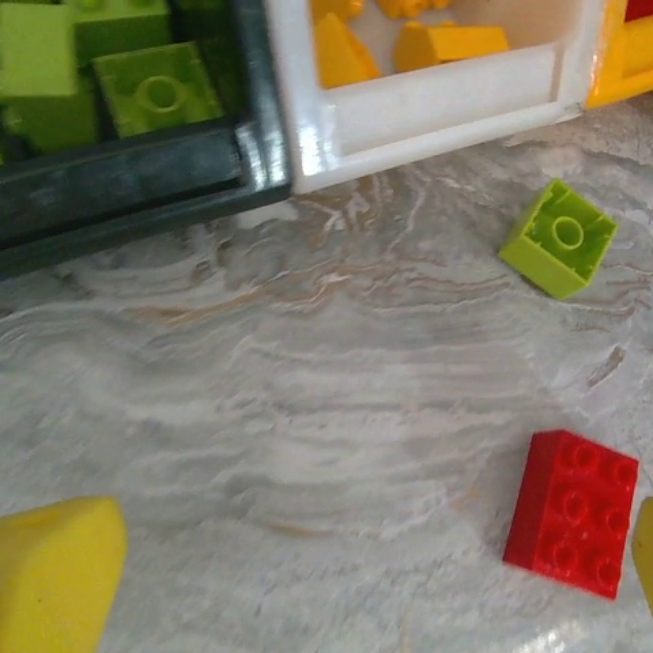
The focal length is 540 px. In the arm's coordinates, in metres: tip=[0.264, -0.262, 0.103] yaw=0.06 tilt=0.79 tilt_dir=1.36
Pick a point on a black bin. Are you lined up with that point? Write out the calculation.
Black bin: at (93, 191)
Spot straight below the gripper: (309, 514)
Offset right in the image ≈ -0.067 m
Offset up in the image ≈ 0.083 m
Image right, in the arm's axes = (cos(yaw), sin(yaw)) = (cos(0.06), sin(0.06)) = (0.998, 0.060)
Image up, in the arm's axes = (-sin(yaw), cos(yaw)) = (-0.060, 0.998)
Move = offset right × image right + offset up × image up = -0.067 × (0.998, 0.060) + 0.083 × (-0.060, 0.998) = (-0.072, 0.079) m
New position = tip + move = (0.264, -0.262) + (-0.072, 0.079) = (0.192, -0.183) m
Distance to move = √((-0.072)² + 0.079²) = 0.107 m
Lined up (within 0.02 m)? 0.107 ≥ 0.02, so no
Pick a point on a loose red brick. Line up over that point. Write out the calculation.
Loose red brick: at (573, 514)
Spot straight below the gripper: (309, 514)
Offset right in the image ≈ 0.085 m
Offset up in the image ≈ 0.000 m
Image right, in the arm's axes = (cos(yaw), sin(yaw)) = (cos(0.06), sin(0.06)) = (0.998, 0.060)
Image up, in the arm's axes = (-sin(yaw), cos(yaw)) = (-0.060, 0.998)
Move = offset right × image right + offset up × image up = 0.085 × (0.998, 0.060) + 0.000 × (-0.060, 0.998) = (0.085, 0.005) m
New position = tip + move = (0.264, -0.262) + (0.085, 0.005) = (0.349, -0.257) m
Distance to move = √(0.085² + 0.005²) = 0.085 m
Lined up to begin with (within 0.02 m)? 0.085 ≥ 0.02, so no
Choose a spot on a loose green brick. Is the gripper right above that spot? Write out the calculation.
Loose green brick: at (559, 238)
Spot straight below the gripper: (309, 514)
Offset right in the image ≈ 0.091 m
Offset up in the image ≈ 0.101 m
Image right, in the arm's axes = (cos(yaw), sin(yaw)) = (cos(0.06), sin(0.06)) = (0.998, 0.060)
Image up, in the arm's axes = (-sin(yaw), cos(yaw)) = (-0.060, 0.998)
Move = offset right × image right + offset up × image up = 0.091 × (0.998, 0.060) + 0.101 × (-0.060, 0.998) = (0.085, 0.106) m
New position = tip + move = (0.264, -0.262) + (0.085, 0.106) = (0.349, -0.156) m
Distance to move = √(0.085² + 0.106²) = 0.136 m
Lined up (within 0.02 m)? 0.136 ≥ 0.02, so no
